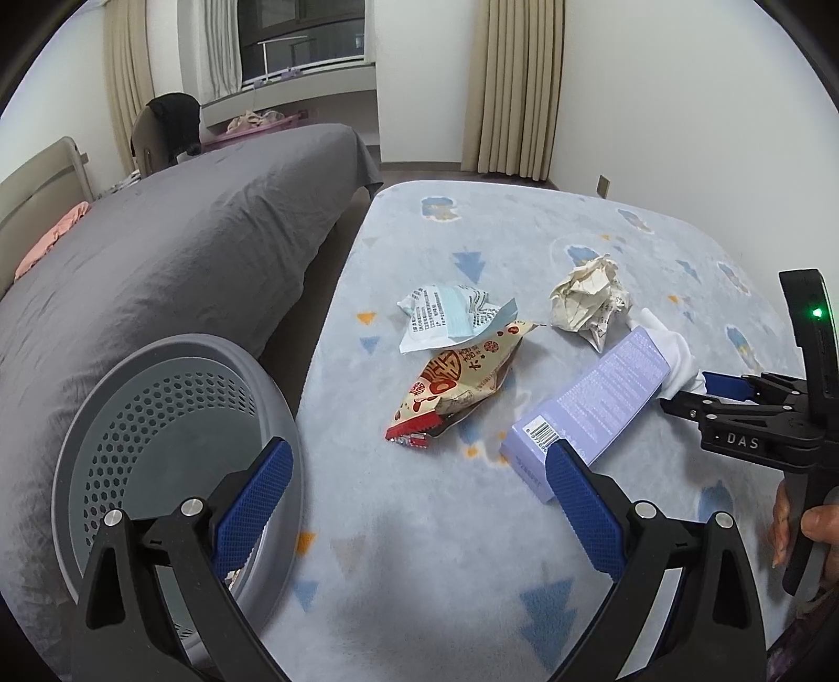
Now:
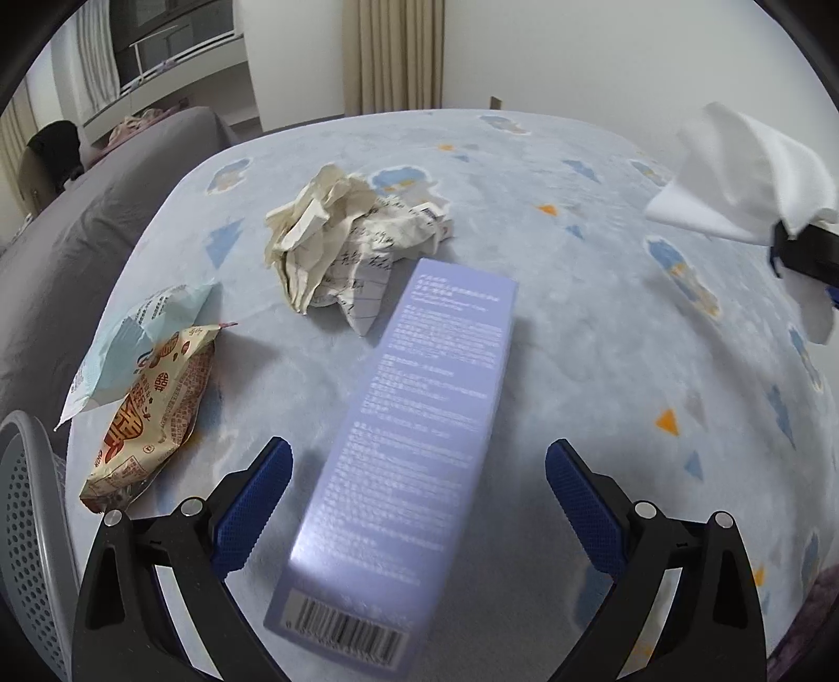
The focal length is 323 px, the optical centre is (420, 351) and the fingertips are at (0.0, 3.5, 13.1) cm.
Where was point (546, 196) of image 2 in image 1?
[671, 289]
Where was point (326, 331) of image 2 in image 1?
[573, 345]
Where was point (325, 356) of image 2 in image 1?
[577, 360]
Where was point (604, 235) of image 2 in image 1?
[703, 321]
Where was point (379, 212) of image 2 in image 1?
[614, 284]
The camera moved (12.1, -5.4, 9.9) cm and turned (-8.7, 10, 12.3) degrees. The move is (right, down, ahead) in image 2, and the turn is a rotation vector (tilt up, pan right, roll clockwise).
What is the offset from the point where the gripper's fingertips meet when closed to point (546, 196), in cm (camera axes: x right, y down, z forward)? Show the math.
In image 1: (671, 289)
Lens distortion: too large to triangulate
Estimated depth ≈ 23.0 cm
Right of the camera ≈ 10.4 cm
Down from the camera ≈ -12.8 cm
Offset = (right, down, depth) - fingertips = (10.4, -12.8, 23.0) - (0.0, 3.5, 13.1) = (10.4, -16.3, 9.9) cm
Between the fingers? no
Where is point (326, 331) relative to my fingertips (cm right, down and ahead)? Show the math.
In image 1: (573, 345)
Lens distortion: too large to triangulate
Estimated depth ≈ 15.4 cm
Right of the camera = (x - centre x) × depth / focal length = (326 - 420) × 15.4 / 323 = -4.5 cm
Down from the camera = (y - centre y) × depth / focal length = (331 - 351) × 15.4 / 323 = -1.0 cm
Offset = (right, down, depth) - fingertips = (-4.5, -1.0, 15.4) - (0.0, 3.5, 13.1) = (-4.5, -4.5, 2.3) cm
Between the fingers? no
